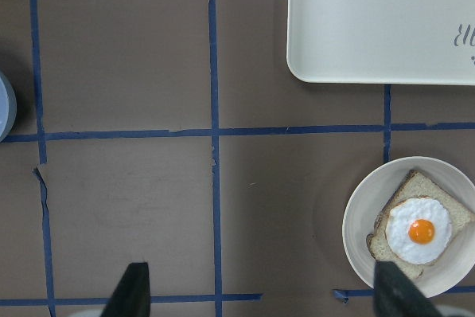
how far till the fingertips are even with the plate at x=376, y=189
35.4 centimeters from the fingertips.

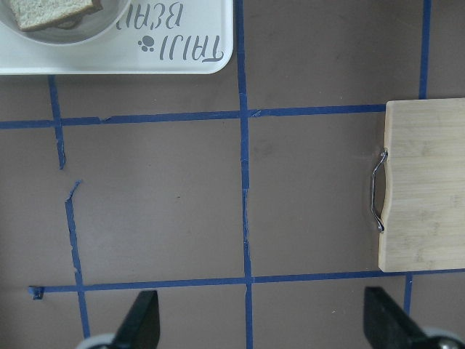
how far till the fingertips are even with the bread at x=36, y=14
25.0 centimeters from the fingertips.

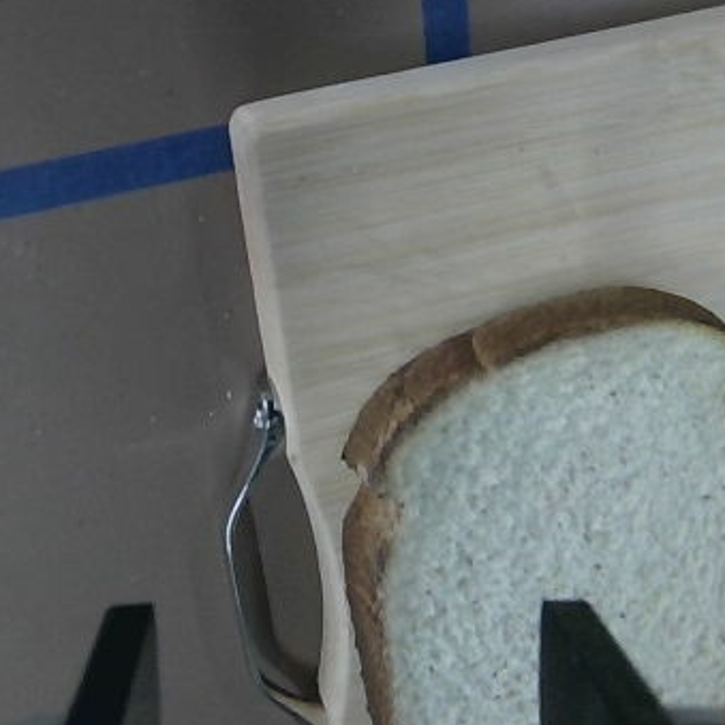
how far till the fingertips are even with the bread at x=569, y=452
6.9 centimeters from the fingertips.

